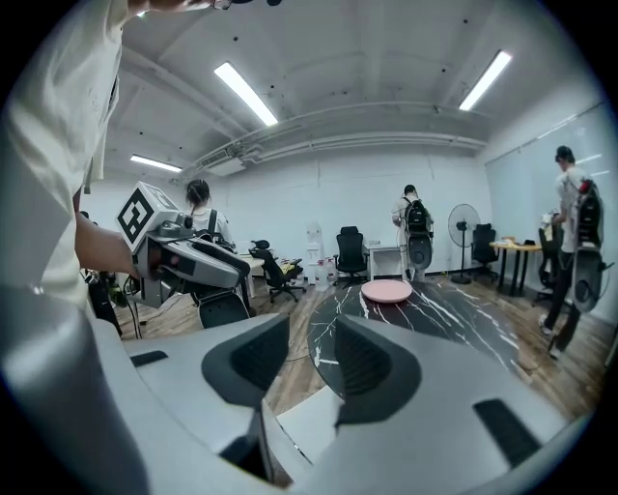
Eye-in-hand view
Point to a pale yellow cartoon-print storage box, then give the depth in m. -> I don't see the pale yellow cartoon-print storage box anywhere in the frame.
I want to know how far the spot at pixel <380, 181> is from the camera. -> 2.63 metres or so.
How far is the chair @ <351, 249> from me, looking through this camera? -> Around 2.71 metres.
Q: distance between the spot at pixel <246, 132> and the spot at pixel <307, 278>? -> It comes to 3.48 metres.
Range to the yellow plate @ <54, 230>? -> This image doesn't seem to have a yellow plate in it.
